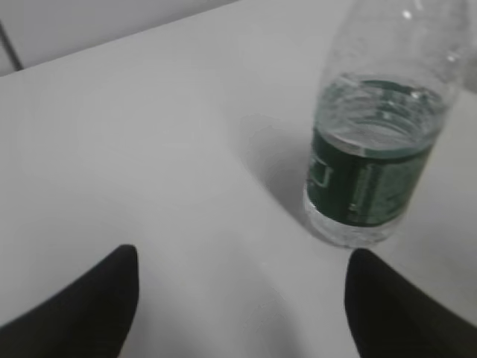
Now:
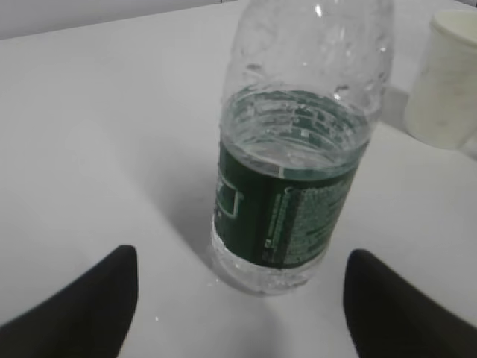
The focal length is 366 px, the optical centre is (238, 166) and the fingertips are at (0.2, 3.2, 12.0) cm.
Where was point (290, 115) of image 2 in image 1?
[375, 102]
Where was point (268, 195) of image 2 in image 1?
[353, 170]
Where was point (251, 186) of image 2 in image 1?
[339, 162]
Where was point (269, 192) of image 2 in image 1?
[354, 168]
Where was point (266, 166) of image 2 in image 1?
[351, 147]
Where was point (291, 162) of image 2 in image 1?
[373, 143]
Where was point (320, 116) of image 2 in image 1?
[403, 102]
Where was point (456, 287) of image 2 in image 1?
out of view
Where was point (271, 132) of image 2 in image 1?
[357, 116]
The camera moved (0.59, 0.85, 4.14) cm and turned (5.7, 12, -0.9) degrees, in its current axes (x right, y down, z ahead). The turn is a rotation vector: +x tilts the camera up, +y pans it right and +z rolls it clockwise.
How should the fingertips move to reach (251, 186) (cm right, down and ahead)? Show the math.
Match in image 1: (339, 162)
Lens distortion: small
With the camera's turn undone = (339, 162) rotated by (-5.7, -12, 0.9) degrees = (260, 199)
Disparity in y = 199 - 186 = 13 px
Pixels from centre = 199 - 166 = 33 px
Depth = (focal length * move down - pixels from centre * move ahead) / disparity = (366 * 0.85 - 33 * 4.14) / 13 = (311.1 - 136.62) / 13 = 174.48 / 13 = 13.4 cm
Right of the camera = (x - centre x) * depth / focal length = (251 - 238) * 13.4 / 366 = 0.5 cm
Down from the camera = (y - centre y) * depth / focal length = (186 - 166) * 13.4 / 366 = 0.7 cm
Offset = (right, down, depth) - fingertips = (0.5, 0.7, 13.4) - (0.2, 3.2, 12.0) = (0.3, -2.5, 1.4) cm
Would the fingertips close on that exact spot? no
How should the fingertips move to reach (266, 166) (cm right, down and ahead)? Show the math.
Match in image 1: (351, 147)
Lens distortion: small
With the camera's turn undone = (351, 147) rotated by (-5.7, -12, 0.9) degrees = (271, 185)
Disparity in y = 185 - 166 = 19 px
Pixels from centre = 185 - 166 = 19 px
Depth = (focal length * move down - pixels from centre * move ahead) / disparity = (366 * 0.85 - 19 * 4.14) / 19 = (311.1 - 78.66) / 19 = 232.44 / 19 = 12.2 cm
Right of the camera = (x - centre x) * depth / focal length = (266 - 238) * 12.2 / 366 = 0.9 cm
Down from the camera = (y - centre y) * depth / focal length = (166 - 166) * 12.2 / 366 = 0.0 cm
Offset = (right, down, depth) - fingertips = (0.9, 0.0, 12.2) - (0.2, 3.2, 12.0) = (0.7, -3.2, 0.2) cm
Would the fingertips close on that exact spot? no
